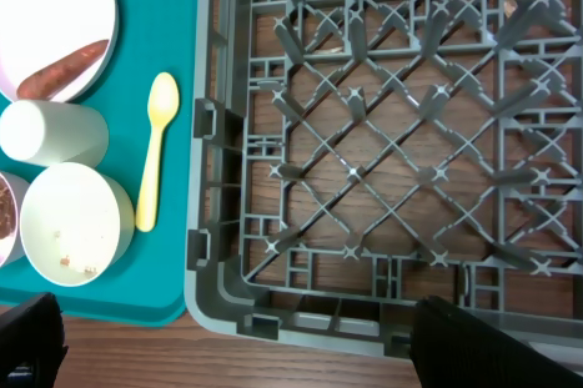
Suppose an object were set at the exact midpoint of the cup at (53, 132) and the yellow spoon at (162, 100). Would it show up left of the cup at (53, 132) in the image?
(A) yes
(B) no
Answer: B
If the yellow spoon at (162, 100) were pushed to the left in the image, would it end up nearer the photo's centre?
(A) no
(B) yes
Answer: A
If every pixel's y were replaced by height minus y, which side would the grey dish rack at (537, 6) land on, left or right?
(A) right
(B) left
Answer: A
